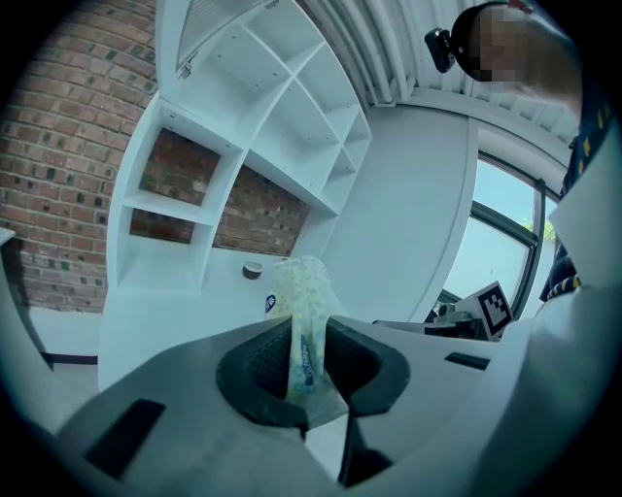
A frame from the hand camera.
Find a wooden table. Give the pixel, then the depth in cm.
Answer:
I can't answer that: there isn't a wooden table in the photo.
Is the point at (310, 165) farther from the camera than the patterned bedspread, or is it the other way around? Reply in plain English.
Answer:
I can't spot any patterned bedspread.
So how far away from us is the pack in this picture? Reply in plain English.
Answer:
11.1 centimeters from the camera.
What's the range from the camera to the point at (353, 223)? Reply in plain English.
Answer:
Its depth is about 116.4 centimeters.
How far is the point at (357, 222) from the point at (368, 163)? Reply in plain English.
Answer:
approx 56.4 centimeters
